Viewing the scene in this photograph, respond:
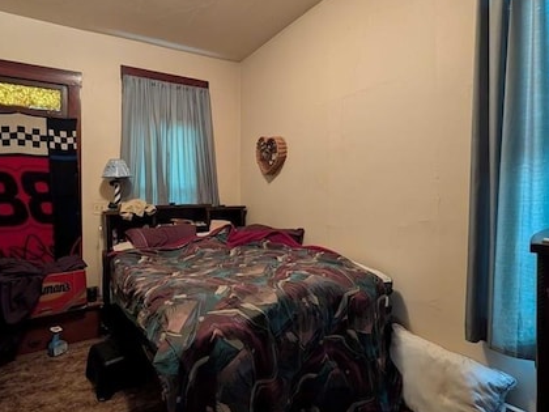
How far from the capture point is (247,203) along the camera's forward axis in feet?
12.5

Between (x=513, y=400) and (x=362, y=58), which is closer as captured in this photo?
(x=513, y=400)

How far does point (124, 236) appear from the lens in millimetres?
3115

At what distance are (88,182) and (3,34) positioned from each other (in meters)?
1.40

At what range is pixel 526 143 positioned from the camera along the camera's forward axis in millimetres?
1495

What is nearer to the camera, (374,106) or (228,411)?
(228,411)

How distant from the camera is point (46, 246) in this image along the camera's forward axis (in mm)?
2841

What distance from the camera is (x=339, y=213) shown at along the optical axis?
103 inches

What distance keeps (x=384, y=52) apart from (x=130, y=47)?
2447mm

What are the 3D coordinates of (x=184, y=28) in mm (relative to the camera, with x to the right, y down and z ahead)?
(-835, -1644, 3031)

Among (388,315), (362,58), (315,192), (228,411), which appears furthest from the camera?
(315,192)

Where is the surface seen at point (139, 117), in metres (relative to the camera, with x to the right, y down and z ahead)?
(-1.35, -0.88, 3.24)

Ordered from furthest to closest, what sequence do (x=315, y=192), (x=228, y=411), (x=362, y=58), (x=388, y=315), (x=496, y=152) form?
1. (x=315, y=192)
2. (x=362, y=58)
3. (x=388, y=315)
4. (x=496, y=152)
5. (x=228, y=411)

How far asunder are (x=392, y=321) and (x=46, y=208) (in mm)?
2903

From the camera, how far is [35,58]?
9.22ft

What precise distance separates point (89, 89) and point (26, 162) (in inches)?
34.4

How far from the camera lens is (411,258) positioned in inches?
82.3

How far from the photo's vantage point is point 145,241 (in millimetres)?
2709

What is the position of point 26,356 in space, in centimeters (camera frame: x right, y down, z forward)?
(-182, 110, 238)

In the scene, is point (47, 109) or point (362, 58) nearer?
point (362, 58)

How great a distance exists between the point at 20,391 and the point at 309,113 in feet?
9.17

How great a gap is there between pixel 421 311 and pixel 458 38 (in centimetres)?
151

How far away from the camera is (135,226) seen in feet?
10.4
